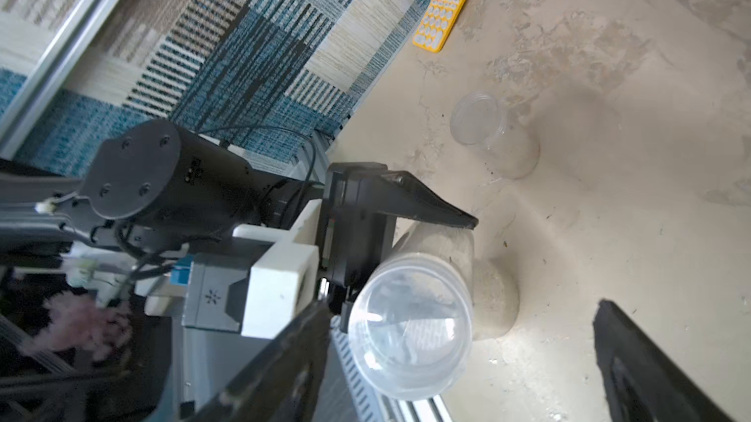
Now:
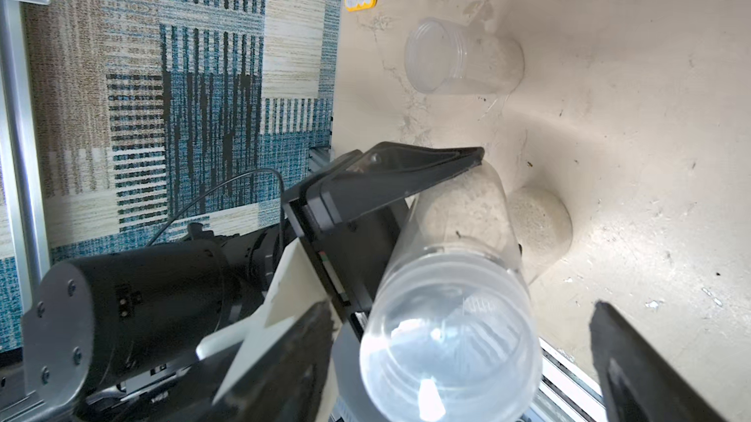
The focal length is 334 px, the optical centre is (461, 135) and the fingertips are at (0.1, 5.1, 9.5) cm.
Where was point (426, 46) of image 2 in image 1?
[475, 109]
